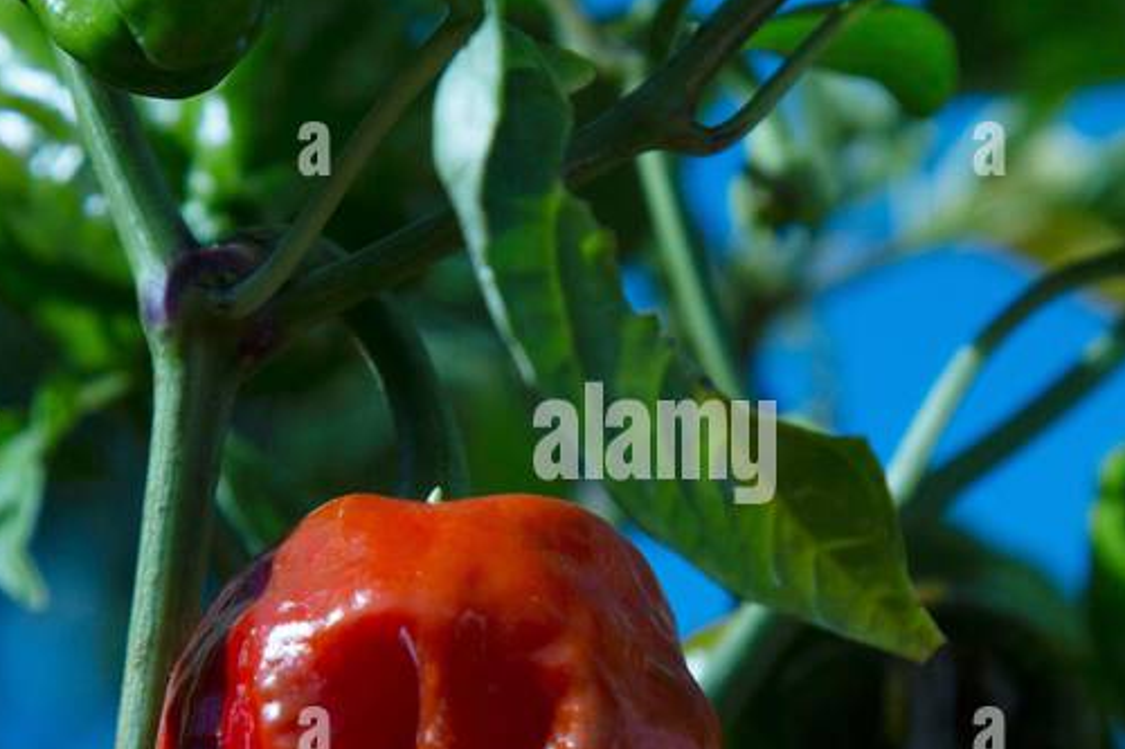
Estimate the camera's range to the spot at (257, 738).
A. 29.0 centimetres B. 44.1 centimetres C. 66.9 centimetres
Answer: A
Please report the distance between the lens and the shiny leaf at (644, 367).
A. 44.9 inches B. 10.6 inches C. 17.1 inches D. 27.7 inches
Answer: B
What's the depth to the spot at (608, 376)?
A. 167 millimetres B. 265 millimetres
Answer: B
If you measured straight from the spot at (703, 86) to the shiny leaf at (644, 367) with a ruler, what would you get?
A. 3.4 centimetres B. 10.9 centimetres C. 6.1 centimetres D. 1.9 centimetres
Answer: A
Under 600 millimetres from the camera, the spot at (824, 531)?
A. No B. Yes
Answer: B
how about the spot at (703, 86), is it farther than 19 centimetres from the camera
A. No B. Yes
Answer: B
